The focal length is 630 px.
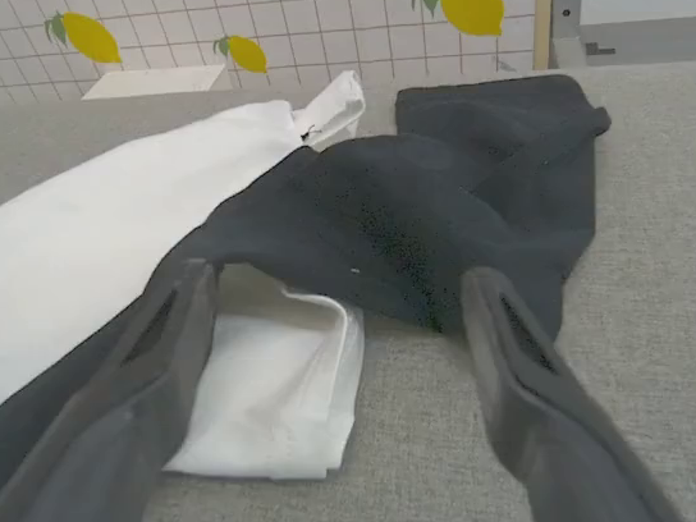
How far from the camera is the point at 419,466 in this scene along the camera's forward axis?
0.193m

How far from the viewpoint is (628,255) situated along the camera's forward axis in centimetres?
24.5

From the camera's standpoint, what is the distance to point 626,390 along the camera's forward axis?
20.1 cm

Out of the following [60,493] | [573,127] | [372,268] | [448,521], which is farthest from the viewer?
[573,127]

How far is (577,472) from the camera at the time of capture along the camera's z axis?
0.072m

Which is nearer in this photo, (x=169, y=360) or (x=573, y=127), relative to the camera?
(x=169, y=360)

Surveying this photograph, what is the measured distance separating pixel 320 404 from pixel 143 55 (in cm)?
90.2

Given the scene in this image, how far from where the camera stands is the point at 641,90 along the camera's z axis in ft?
1.108

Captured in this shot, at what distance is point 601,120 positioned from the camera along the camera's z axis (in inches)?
12.04

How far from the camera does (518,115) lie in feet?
0.985

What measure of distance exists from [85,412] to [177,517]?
5.24 inches

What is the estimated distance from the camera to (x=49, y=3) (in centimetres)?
92.5

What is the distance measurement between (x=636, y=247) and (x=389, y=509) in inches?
5.50

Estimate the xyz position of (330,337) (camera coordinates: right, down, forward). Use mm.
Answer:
(-6, 27, 223)

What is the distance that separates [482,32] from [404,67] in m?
0.118

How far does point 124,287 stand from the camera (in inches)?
9.92

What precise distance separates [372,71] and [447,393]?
0.772m

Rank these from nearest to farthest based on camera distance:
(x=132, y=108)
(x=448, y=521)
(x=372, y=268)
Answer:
1. (x=448, y=521)
2. (x=372, y=268)
3. (x=132, y=108)

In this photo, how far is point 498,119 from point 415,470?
0.559 ft

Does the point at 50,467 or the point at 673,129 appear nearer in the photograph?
the point at 50,467

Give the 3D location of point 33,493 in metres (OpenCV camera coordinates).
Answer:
(-0.033, 0.024, 0.066)

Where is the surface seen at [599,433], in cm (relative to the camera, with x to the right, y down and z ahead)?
(2.9, 2.0, 7.6)

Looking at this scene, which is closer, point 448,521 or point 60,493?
point 60,493
